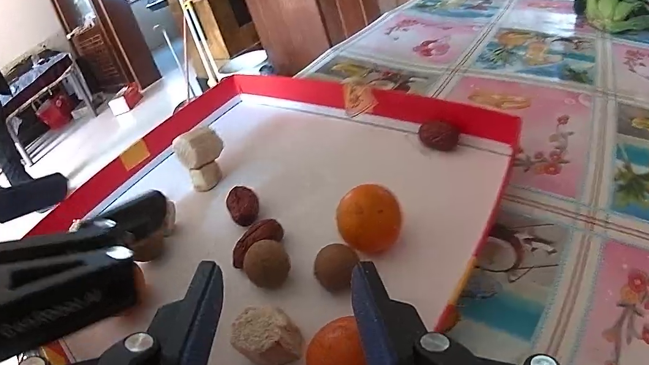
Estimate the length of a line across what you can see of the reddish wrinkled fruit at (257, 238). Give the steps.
Physical size ≈ 3.1 cm
Edge pixels: (232, 258), (279, 223)
Size in pixels = √((279 − 232)² + (258 − 223)²) = 59 px
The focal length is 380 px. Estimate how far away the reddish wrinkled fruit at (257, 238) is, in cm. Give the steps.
Distance from the camera = focal length × physical size / size in pixels = 380 × 3.1 / 59 = 20.0 cm
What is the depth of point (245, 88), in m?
0.351
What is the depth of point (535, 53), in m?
0.304
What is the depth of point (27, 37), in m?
3.586
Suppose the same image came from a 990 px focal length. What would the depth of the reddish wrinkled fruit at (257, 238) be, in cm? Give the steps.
Distance from the camera = focal length × physical size / size in pixels = 990 × 3.1 / 59 = 52.0 cm
